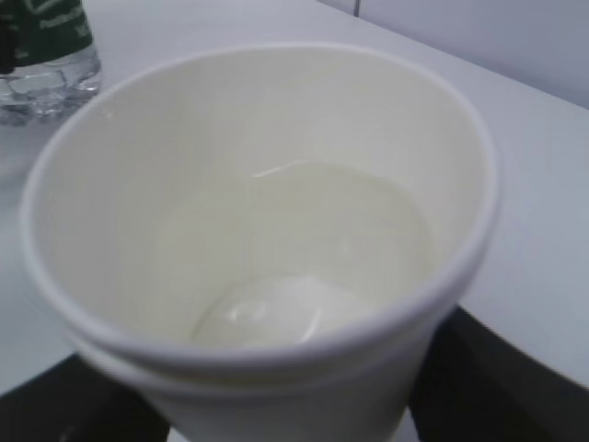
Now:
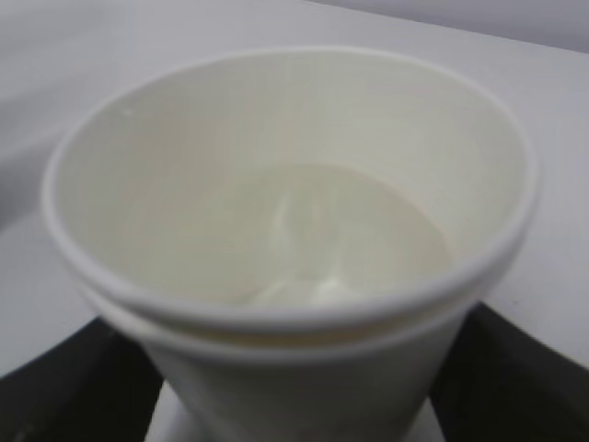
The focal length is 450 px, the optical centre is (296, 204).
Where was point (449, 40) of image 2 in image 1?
[555, 111]
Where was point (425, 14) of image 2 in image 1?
[535, 78]
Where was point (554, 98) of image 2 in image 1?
out of view
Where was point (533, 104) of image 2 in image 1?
out of view
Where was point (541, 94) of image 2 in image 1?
out of view
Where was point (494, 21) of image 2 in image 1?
out of view
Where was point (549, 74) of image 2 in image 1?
out of view
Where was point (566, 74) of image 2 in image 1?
out of view
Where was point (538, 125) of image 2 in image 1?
out of view
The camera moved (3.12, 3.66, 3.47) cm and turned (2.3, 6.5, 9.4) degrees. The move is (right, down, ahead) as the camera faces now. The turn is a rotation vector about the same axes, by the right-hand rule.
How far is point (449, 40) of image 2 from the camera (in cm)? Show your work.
In image 1: (555, 111)
Lens distortion: small
Corrected for the turn = (555, 111) rotated by (-2.3, -6.5, -9.4) degrees = (474, 100)
Parallax in y = 100 − 40 = 60 px
Pixels from centre = 100 − 204 = -104 px
Depth = (focal length × move down − pixels from centre × move ahead) ÷ parallax = (450 × 3.66 − (-104) × 3.47) ÷ 60 = (1647 − (-360.88)) ÷ 60 = 2007.88 ÷ 60 = 33.5 cm
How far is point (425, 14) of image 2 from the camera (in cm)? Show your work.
In image 1: (535, 78)
Lens distortion: small
Corrected for the turn = (535, 78) rotated by (-2.3, -6.5, -9.4) degrees = (451, 72)
Parallax in y = 72 − 14 = 58 px
Pixels from centre = 72 − 204 = -132 px
Depth = (focal length × move down − pixels from centre × move ahead) ÷ parallax = (450 × 3.66 − (-132) × 3.47) ÷ 58 = (1647 − (-458.04)) ÷ 58 = 2105.04 ÷ 58 = 36.3 cm
